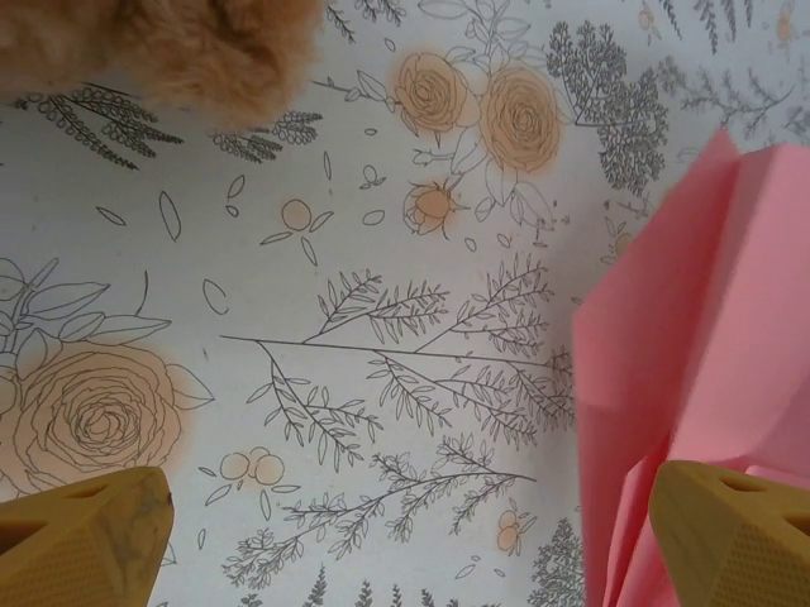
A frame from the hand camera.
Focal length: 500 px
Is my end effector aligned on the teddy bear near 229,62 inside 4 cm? No.
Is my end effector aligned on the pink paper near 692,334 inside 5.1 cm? No.
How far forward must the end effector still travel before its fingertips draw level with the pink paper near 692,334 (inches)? About 2.5 in.
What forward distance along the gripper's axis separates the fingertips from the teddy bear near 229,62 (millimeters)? About 29 mm.
